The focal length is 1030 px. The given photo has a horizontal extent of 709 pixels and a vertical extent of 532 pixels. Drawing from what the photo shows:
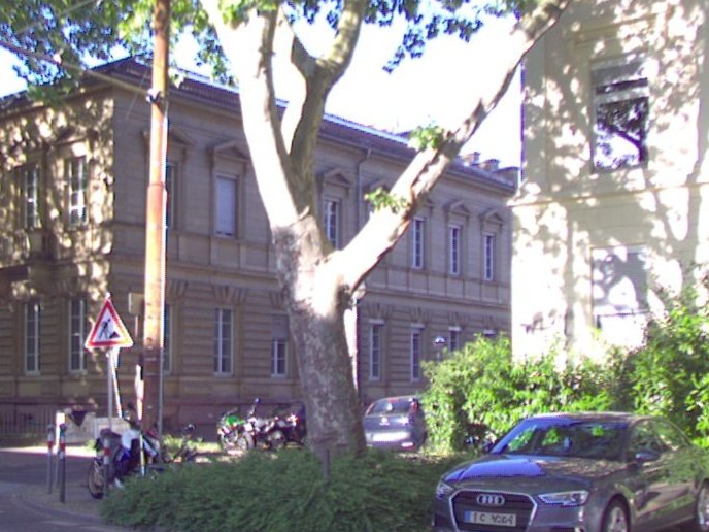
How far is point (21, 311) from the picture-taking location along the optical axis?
31.6 metres

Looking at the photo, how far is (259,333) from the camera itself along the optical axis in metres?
33.7

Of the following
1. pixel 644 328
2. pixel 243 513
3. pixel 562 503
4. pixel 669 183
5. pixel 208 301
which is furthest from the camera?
pixel 208 301

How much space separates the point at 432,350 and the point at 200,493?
101 feet

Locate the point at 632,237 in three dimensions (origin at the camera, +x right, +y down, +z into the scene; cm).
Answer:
(542, -49, 2168)

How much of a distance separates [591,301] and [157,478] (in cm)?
1235

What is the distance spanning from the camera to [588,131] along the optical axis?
22.6 metres

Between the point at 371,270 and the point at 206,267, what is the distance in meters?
20.4

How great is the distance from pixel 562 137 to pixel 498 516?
1425cm

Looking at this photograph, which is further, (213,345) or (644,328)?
(213,345)

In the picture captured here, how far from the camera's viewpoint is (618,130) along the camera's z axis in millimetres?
25821

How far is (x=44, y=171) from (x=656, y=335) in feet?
66.5

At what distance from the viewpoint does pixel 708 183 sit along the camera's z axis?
68.9 feet

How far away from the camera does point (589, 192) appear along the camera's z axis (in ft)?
72.5

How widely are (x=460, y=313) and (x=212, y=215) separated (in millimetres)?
14512

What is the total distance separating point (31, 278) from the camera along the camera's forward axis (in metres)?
30.0

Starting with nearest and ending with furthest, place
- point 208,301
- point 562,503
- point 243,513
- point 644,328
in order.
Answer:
1. point 562,503
2. point 243,513
3. point 644,328
4. point 208,301

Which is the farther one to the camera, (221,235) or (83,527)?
(221,235)

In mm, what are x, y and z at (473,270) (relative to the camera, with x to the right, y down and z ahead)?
(4848, 260, 44853)

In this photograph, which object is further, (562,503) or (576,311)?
(576,311)

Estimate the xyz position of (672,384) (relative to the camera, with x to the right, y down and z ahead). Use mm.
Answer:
(4969, 1866, 17195)

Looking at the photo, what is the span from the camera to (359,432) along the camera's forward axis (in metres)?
12.4

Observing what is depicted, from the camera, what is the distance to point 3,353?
31.6m
